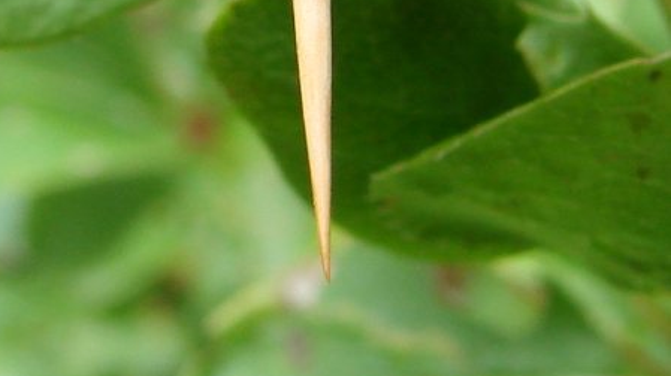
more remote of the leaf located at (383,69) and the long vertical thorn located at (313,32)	The leaf.
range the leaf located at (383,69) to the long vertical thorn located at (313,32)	2.2 centimetres.
